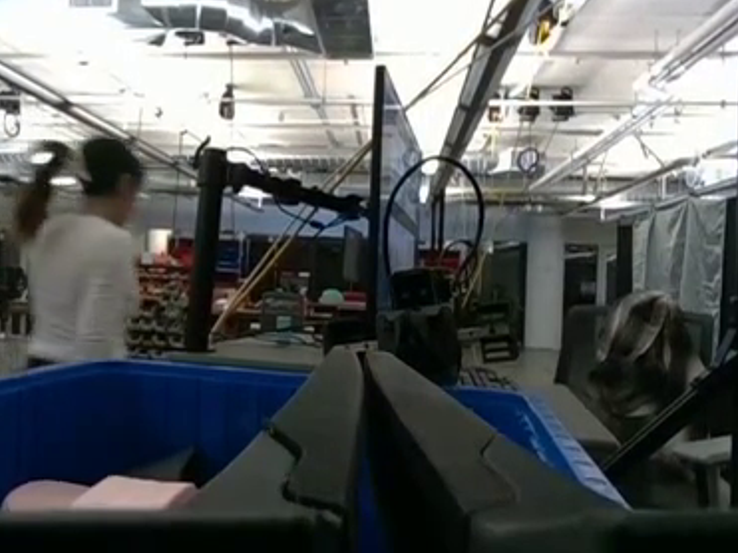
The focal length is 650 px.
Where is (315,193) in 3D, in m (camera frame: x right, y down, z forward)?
(-0.118, -0.177, 1.376)

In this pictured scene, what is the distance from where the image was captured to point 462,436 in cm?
7.5

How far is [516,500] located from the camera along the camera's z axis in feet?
0.202

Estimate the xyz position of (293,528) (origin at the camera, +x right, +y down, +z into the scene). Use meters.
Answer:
(-0.004, 0.014, 0.035)

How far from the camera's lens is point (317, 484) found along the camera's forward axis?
2.45 inches

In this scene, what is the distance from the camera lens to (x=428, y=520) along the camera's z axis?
0.071m

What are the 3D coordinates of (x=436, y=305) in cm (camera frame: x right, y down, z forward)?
(7.2, 3.1, 72.0)

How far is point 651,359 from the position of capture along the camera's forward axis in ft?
7.164

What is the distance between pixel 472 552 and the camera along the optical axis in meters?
0.059

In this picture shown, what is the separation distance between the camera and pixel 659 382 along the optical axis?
84.74 inches

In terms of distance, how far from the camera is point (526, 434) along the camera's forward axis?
0.374m

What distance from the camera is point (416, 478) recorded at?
0.247 feet
